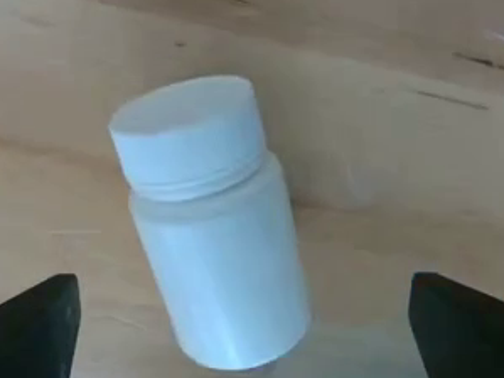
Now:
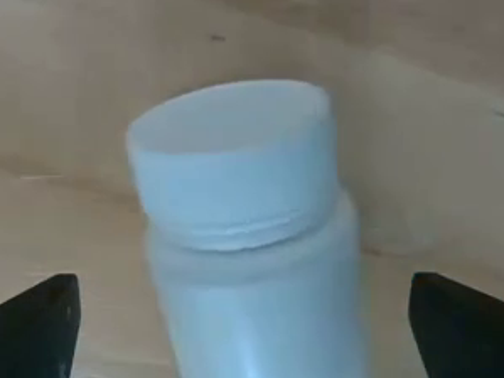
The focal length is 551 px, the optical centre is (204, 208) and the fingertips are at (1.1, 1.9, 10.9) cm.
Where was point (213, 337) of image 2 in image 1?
[181, 266]
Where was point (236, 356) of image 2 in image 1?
[197, 280]
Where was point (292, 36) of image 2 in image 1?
[237, 40]
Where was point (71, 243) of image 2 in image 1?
[80, 208]
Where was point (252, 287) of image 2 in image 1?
[203, 227]
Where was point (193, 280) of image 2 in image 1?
[162, 224]
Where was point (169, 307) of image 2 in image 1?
[149, 248]
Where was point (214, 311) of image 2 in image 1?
[179, 245]
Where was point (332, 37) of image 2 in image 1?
[270, 39]
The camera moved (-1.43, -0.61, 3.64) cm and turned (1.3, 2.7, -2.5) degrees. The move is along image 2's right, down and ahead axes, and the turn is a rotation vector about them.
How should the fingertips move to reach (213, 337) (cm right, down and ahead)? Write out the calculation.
Same point in image 1: (181, 266)
Lens distortion: small
Corrected for the turn = (181, 266) rotated by (-1.3, -2.7, 2.5) degrees = (152, 277)
Disparity in x = 152 - 213 = -61 px
Pixels from centre = 152 - 204 = -52 px
Depth = (focal length * move right - pixels from centre * move ahead) / disparity = (551 * (-1.43) - (-52) * 3.64) / (-61) = (-787.93 - (-189.28)) / (-61) = -598.65 / (-61) = 9.8 cm
Right of the camera = (x - centre x) * depth / focal length = (213 - 204) * 9.8 / 551 = 0.2 cm
Down from the camera = (y - centre y) * depth / focal length = (337 - 208) * 9.8 / 551 = 2.3 cm
Offset = (right, down, depth) - fingertips = (0.2, 2.3, 9.8) - (1.1, 1.9, 10.9) = (-0.9, 0.4, -1.1) cm
Between the fingers? yes
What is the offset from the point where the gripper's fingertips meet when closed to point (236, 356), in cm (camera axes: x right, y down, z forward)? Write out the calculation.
Same point in image 1: (197, 280)
Lens distortion: small
Corrected for the turn = (197, 280) rotated by (-1.3, -2.7, 2.5) degrees = (168, 292)
Disparity in x = 168 - 236 = -68 px
Pixels from centre = 168 - 204 = -36 px
Depth = (focal length * move right - pixels from centre * move ahead) / disparity = (551 * (-1.43) - (-36) * 3.64) / (-68) = (-787.93 - (-131.04)) / (-68) = -656.89 / (-68) = 9.7 cm
Right of the camera = (x - centre x) * depth / focal length = (236 - 204) * 9.7 / 551 = 0.6 cm
Down from the camera = (y - centre y) * depth / focal length = (356 - 208) * 9.7 / 551 = 2.6 cm
Offset = (right, down, depth) - fingertips = (0.6, 2.6, 9.7) - (1.1, 1.9, 10.9) = (-0.5, 0.7, -1.2) cm
Between the fingers? yes
